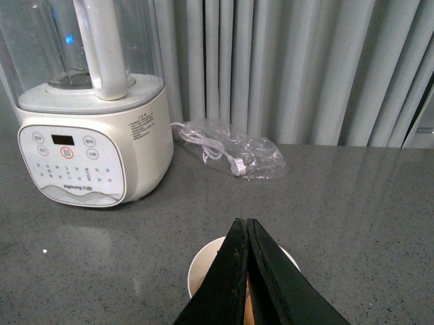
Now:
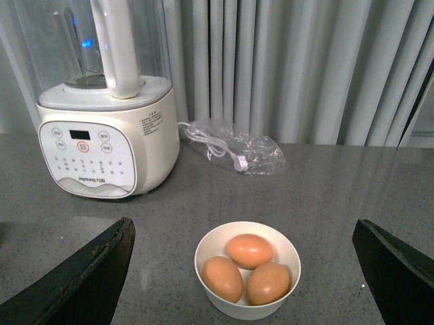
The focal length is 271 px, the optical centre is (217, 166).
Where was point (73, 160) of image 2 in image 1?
[57, 167]
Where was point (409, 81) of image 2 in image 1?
[414, 79]
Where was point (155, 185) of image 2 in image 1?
[147, 192]
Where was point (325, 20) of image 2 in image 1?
[327, 15]
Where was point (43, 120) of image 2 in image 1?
[23, 124]
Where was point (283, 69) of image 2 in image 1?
[282, 66]
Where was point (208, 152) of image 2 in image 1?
[204, 154]
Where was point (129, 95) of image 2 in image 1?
[116, 96]
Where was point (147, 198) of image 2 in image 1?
[138, 205]
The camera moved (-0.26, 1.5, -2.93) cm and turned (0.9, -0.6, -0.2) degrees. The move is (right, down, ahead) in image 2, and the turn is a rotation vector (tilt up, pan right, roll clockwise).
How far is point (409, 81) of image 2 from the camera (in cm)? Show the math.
In image 1: (414, 79)
Lens distortion: small
Without the rotation = (414, 79) rotated by (-0.9, 0.6, 0.2) degrees = (418, 84)
Shift in x = 418 - 409 = 9 px, too small to triangulate
Depth ~ 58.2 cm
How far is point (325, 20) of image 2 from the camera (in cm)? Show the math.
In image 1: (327, 15)
Lens distortion: small
Without the rotation = (327, 15) rotated by (-0.9, 0.6, 0.2) degrees = (330, 20)
Shift in x = 330 - 325 = 5 px, too small to triangulate
Depth ~ 54.7 cm
